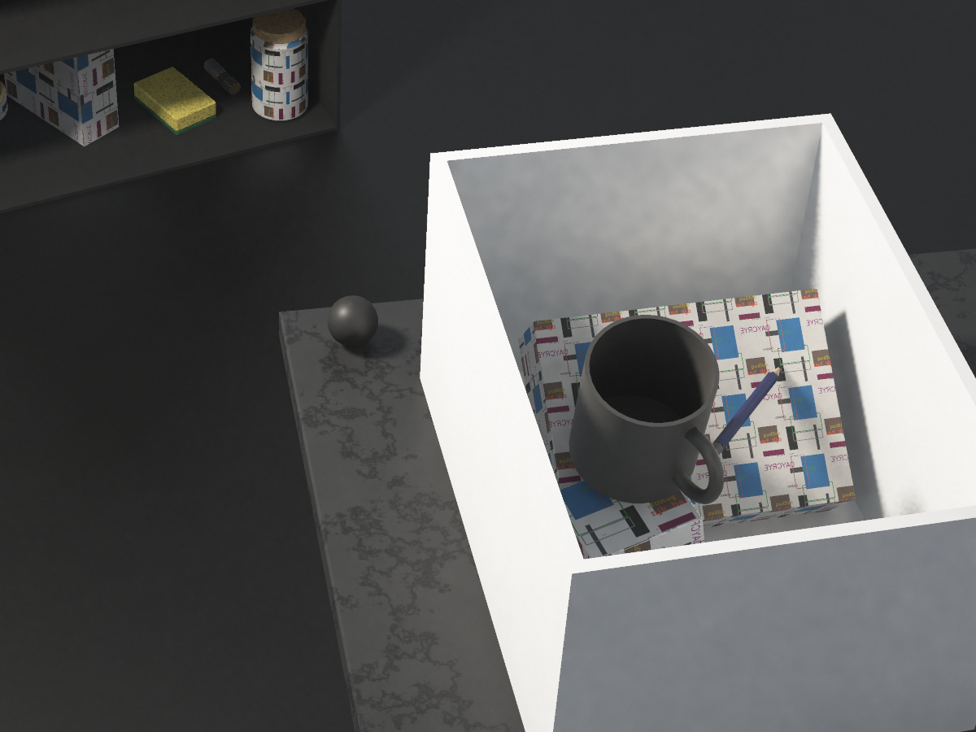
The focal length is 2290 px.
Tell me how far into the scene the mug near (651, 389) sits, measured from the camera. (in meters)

~1.59 meters

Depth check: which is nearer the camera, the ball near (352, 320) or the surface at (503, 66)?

The ball near (352, 320)

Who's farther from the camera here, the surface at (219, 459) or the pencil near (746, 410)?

The surface at (219, 459)

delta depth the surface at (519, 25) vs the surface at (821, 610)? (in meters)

~1.77 meters

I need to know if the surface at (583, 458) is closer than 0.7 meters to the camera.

Nope

